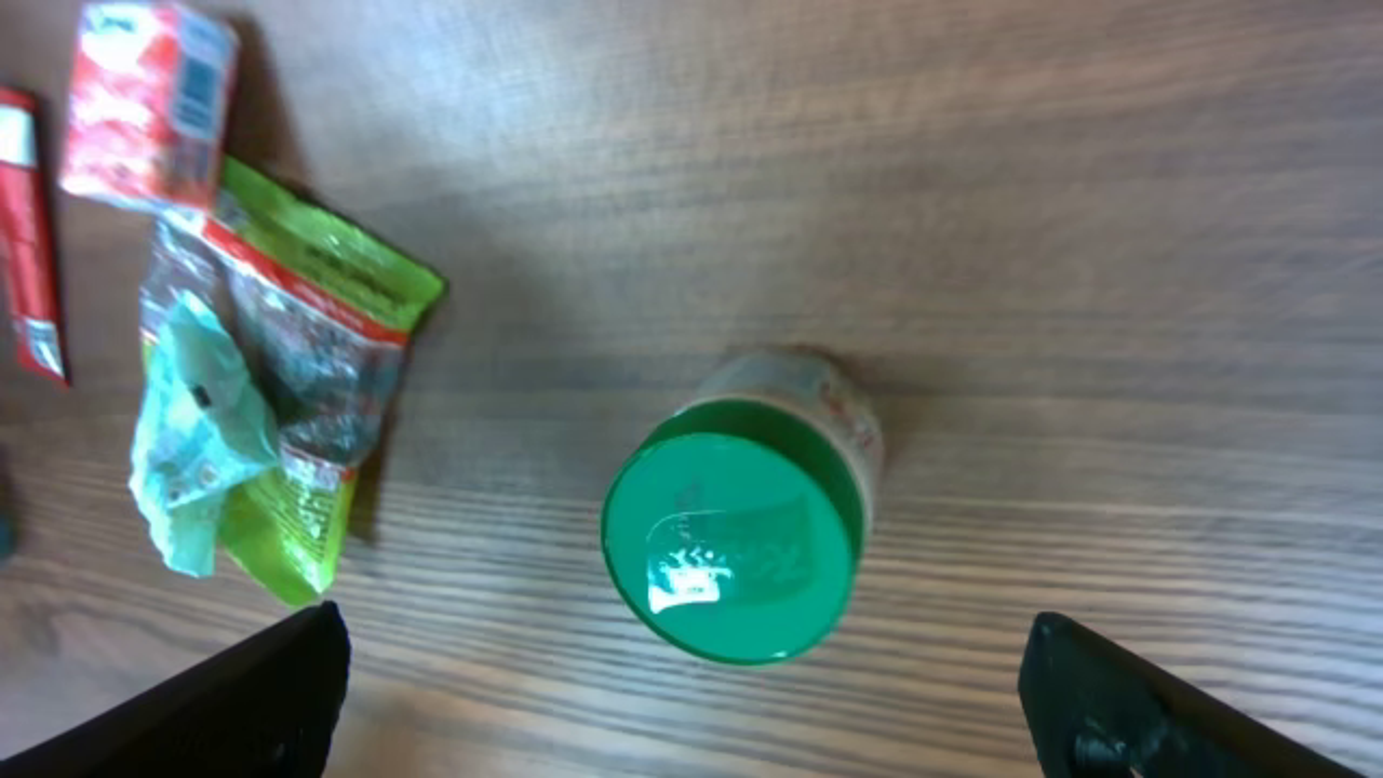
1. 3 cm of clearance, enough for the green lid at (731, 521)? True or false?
false
